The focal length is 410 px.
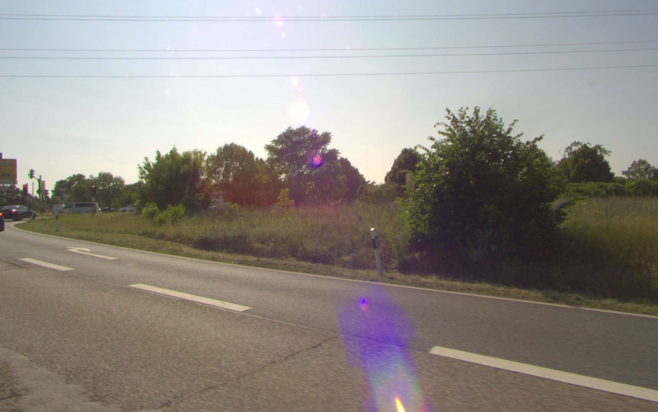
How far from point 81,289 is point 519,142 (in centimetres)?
1139

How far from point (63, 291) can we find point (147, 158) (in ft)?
134

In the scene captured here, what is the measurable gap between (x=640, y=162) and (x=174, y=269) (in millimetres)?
81004

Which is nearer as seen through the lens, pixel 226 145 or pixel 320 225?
pixel 320 225

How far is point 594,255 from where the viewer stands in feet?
30.5

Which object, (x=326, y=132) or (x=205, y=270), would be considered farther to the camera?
(x=326, y=132)

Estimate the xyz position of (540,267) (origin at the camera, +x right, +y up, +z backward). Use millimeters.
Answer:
(4911, -1357, -9369)

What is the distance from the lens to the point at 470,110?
11.4m

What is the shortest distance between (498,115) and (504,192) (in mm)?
2883

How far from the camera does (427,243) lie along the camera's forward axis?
37.1ft

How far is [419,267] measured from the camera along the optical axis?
10.8 meters

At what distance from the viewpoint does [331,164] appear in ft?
164

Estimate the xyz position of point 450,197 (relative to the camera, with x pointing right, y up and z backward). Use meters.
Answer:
(3.10, 0.22, -10.31)

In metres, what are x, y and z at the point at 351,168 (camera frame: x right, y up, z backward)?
(4.44, 6.88, -78.27)

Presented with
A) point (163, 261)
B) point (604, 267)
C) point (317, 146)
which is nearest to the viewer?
point (604, 267)

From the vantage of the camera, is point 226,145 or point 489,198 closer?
point 489,198

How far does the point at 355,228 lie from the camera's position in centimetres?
1368

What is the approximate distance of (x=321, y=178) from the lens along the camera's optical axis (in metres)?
46.7

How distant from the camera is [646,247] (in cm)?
902

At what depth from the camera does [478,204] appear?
33.8 feet

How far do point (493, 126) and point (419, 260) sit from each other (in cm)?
417

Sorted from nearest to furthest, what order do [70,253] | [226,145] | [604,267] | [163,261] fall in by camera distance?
[604,267] → [163,261] → [70,253] → [226,145]

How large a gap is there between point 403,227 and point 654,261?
5.76m
